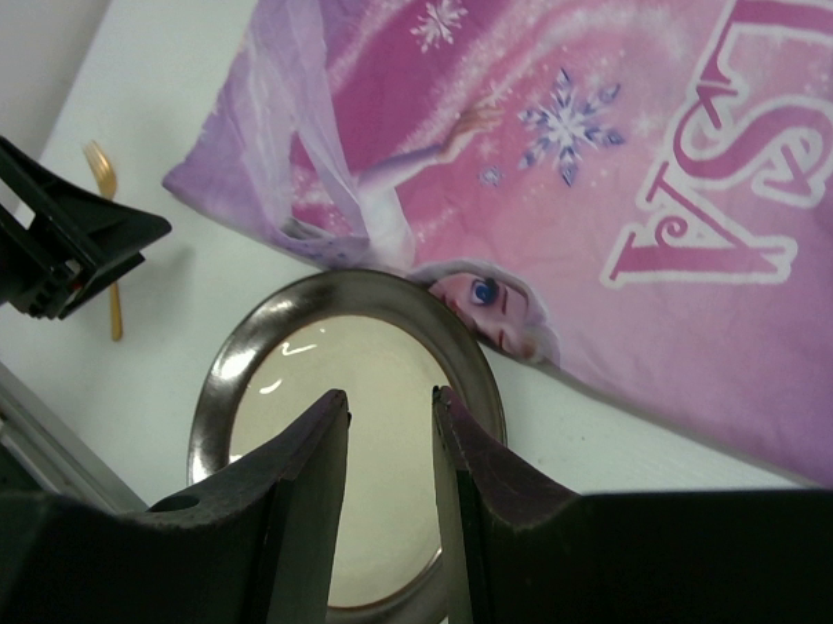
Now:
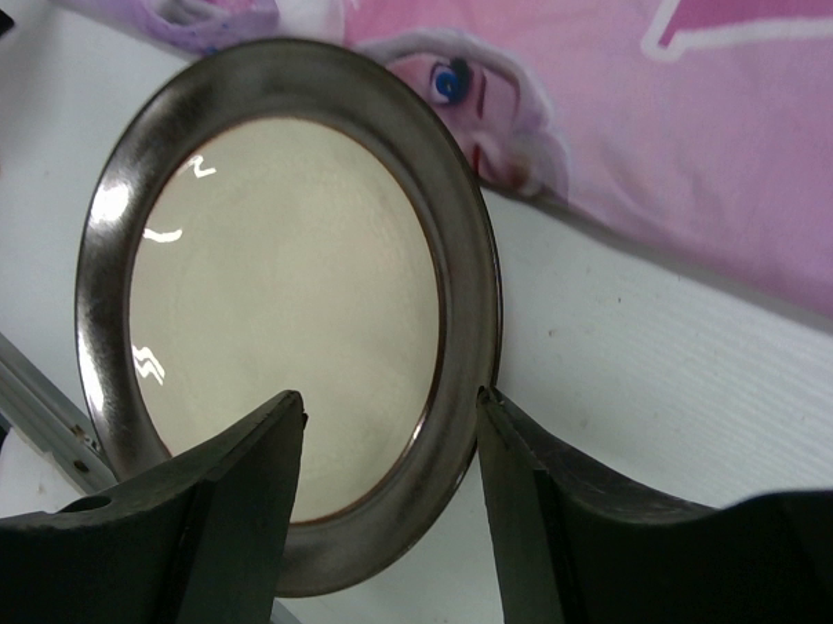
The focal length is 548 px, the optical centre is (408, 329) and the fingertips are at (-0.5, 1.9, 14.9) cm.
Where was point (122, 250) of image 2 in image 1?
[229, 399]
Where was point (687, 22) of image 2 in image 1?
[625, 267]
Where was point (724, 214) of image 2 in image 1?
[653, 379]
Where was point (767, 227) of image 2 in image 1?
[677, 388]
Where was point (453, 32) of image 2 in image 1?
[485, 262]
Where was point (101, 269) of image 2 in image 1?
[212, 413]
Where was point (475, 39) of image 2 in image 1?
[499, 267]
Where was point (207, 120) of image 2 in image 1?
[304, 313]
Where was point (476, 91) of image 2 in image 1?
[501, 298]
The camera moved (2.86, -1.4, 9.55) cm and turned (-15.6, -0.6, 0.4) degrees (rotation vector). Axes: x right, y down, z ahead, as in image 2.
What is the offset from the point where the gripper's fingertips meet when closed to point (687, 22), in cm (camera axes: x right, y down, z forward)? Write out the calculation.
In image 1: (625, 267)
Lens distortion: small
Corrected for the turn = (625, 267) rotated by (15.6, 0.6, -0.4) degrees = (647, 105)
Parallax in y = 105 - 22 = 83 px
Pixels from centre = 105 - 329 = -224 px
Depth = (focal length × move down - pixels from centre × move ahead) / parallax = (548 × (-1.4) - (-224) × 9.55) / 83 = (-767.2 - (-2139.2)) / 83 = 1372 / 83 = 16.5 cm
Right of the camera ≈ 8.6 cm
Down from the camera ≈ -9.4 cm
From the fingertips = (right, down, depth) - fingertips = (8.6, -9.4, 16.5) - (-0.5, 1.9, 14.9) = (9.1, -11.3, 1.6) cm
Between the fingers? no
